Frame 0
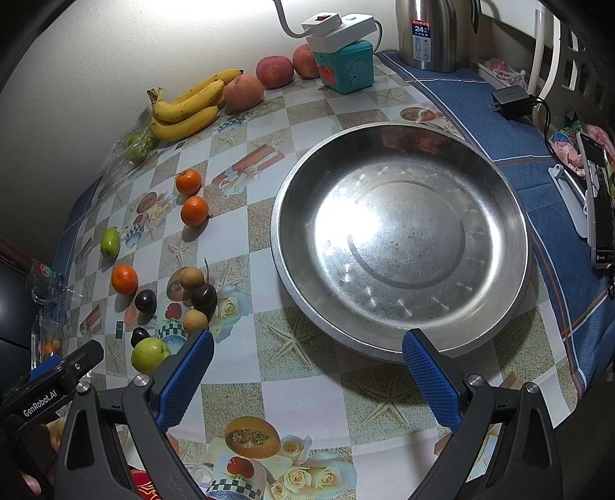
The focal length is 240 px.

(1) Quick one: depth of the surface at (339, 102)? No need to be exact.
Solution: The camera is 30 centimeters from the surface at (339, 102).
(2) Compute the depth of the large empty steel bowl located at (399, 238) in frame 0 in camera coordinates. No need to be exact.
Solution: About 20 centimeters from the camera.
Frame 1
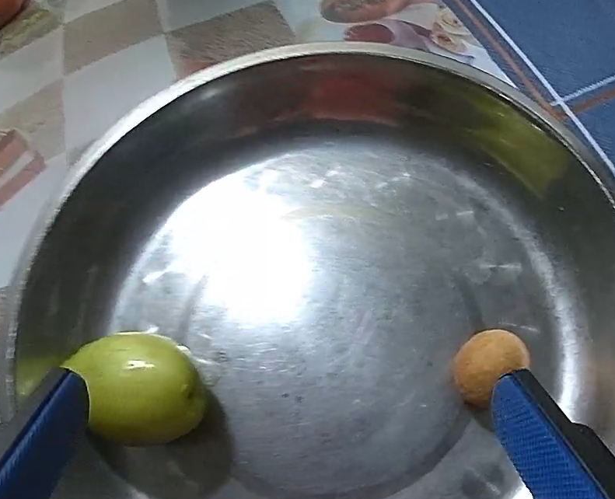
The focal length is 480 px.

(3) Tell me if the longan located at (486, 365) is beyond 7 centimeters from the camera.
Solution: yes
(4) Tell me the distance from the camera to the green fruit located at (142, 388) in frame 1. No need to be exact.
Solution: It's about 13 centimeters away.
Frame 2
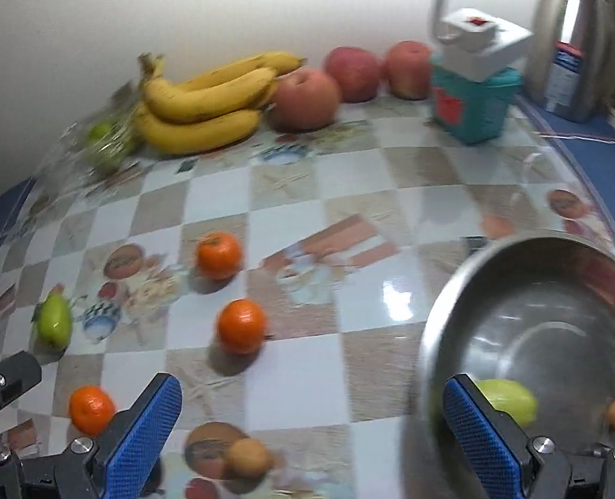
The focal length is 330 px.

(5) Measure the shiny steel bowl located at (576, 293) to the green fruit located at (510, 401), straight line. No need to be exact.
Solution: roughly 13 centimeters
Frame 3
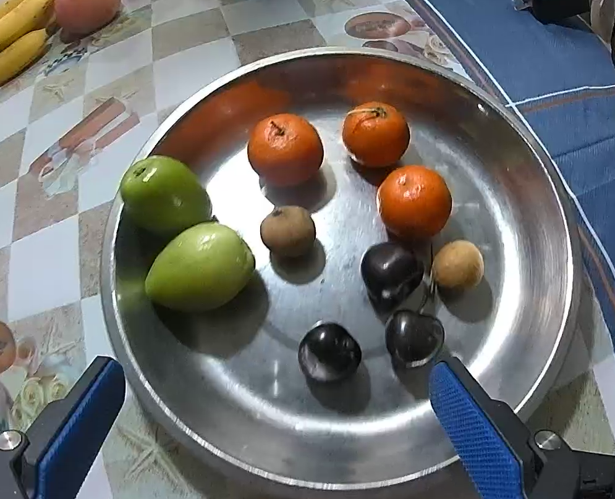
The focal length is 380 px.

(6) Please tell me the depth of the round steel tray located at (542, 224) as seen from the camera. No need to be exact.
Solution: About 17 centimeters from the camera.
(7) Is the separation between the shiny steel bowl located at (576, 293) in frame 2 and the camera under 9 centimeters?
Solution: no
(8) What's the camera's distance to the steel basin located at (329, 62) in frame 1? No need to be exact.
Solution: Around 19 centimeters.
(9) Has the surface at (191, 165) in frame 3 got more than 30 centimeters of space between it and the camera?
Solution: no
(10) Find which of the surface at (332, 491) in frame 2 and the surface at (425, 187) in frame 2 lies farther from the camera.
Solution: Probably the surface at (425, 187) in frame 2.
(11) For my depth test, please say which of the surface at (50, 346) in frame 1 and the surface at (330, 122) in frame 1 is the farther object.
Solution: Probably the surface at (330, 122) in frame 1.
